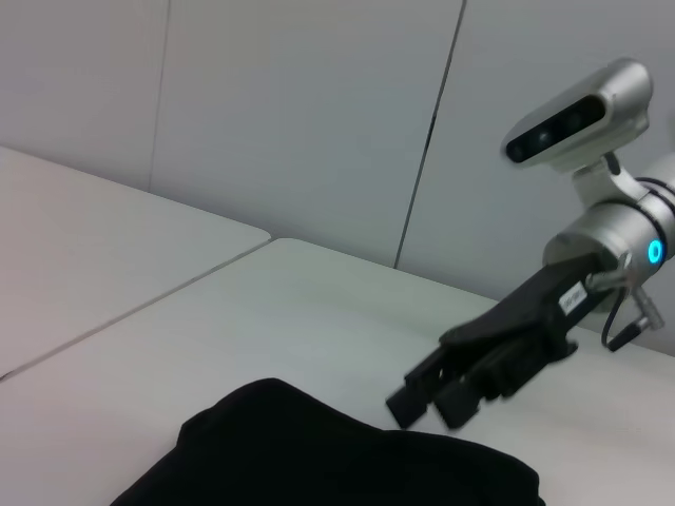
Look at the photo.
I want to know how far the surface at x=667, y=336 is from the camera. Measure in centimetres. No need to be exact. Reply in plain English.
=> I'd estimate 77 cm.
Checking: how far is the surface at x=184, y=177 from my camera right now in centimetres? No need to be exact. Reply in plain English.
=> About 92 cm from the camera.
Say the depth of the surface at x=420, y=341. Measure in centimetres. No need to be exact. Reply in plain English.
=> Depth: 64 cm.
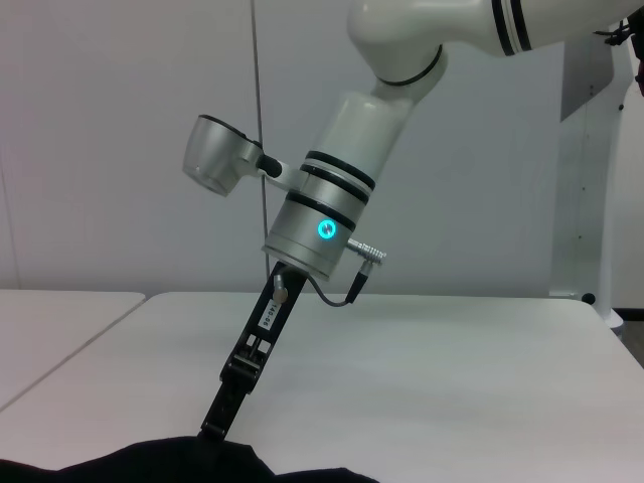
I want to know how far the surface at x=546, y=203 is from the camera. Measure in centimetres. No need to be exact. Reply in plain English.
=> I'd estimate 80 cm.
Checking: how far is the surface at x=237, y=432 from my camera right now in centimetres? No need to be exact. Reply in plain English.
=> About 50 cm from the camera.
Say the depth of the surface at x=505, y=90. Measure in centimetres. No need to be exact. Reply in plain English.
=> Depth: 77 cm.
